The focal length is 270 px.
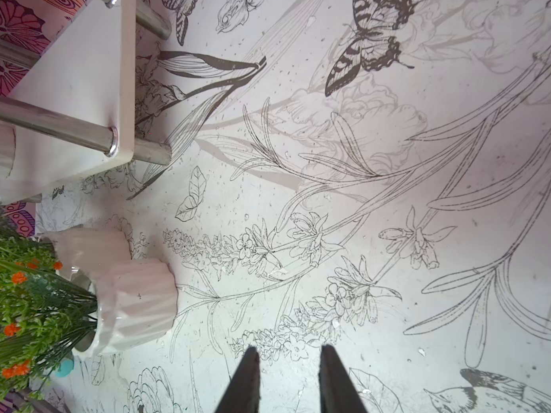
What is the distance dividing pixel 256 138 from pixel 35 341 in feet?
0.78

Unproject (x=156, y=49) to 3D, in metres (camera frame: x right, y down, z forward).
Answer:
(-0.161, -0.199, 0.375)

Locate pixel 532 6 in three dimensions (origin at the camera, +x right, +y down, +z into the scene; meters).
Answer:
(0.148, -0.107, 0.148)

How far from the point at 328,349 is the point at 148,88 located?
1.319 feet

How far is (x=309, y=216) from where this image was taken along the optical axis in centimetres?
22.3

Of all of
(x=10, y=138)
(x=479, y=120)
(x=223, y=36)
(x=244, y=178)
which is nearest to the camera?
(x=479, y=120)

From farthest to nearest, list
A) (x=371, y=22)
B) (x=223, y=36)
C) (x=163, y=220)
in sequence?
(x=163, y=220)
(x=223, y=36)
(x=371, y=22)

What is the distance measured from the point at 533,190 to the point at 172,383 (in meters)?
0.37

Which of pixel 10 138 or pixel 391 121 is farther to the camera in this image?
pixel 10 138

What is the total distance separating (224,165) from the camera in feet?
0.94

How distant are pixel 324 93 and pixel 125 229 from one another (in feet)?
1.09

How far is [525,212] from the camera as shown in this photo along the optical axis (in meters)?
0.14

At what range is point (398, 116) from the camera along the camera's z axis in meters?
0.19

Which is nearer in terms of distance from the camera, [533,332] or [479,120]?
[533,332]

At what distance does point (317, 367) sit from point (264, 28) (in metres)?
0.29

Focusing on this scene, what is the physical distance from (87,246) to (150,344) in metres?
0.14

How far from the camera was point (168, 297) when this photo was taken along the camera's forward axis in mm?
308

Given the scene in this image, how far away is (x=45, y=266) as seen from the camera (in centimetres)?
28.5

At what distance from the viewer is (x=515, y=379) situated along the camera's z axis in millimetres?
142

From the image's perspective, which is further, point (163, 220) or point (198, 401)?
point (163, 220)

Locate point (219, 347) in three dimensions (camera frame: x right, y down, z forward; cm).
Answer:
(-5.6, 13.5, 27.4)

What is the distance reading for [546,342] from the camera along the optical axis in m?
0.14

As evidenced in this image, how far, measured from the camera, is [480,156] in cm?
15.8
